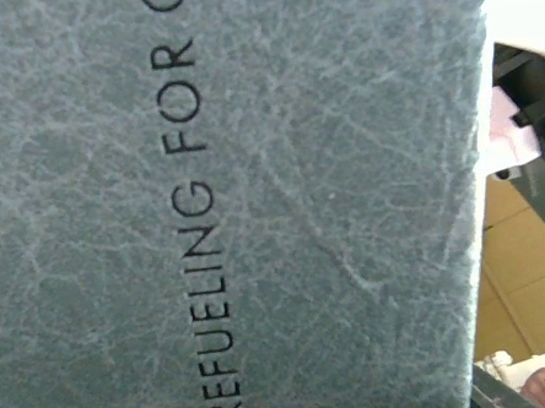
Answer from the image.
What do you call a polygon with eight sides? An octagon
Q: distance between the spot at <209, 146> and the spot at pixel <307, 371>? The segment joining the spot at <209, 146> and the spot at pixel <307, 371> has a length of 32 mm.
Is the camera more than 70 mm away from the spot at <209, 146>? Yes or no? No
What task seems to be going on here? It isn't clear, but the camera seems to be held close to a grey, book-like object, perhaps to handle it.
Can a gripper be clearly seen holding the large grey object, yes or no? No
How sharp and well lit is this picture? The light is bright enough to read the dark lettering, but the image is a bit soft and grainy.
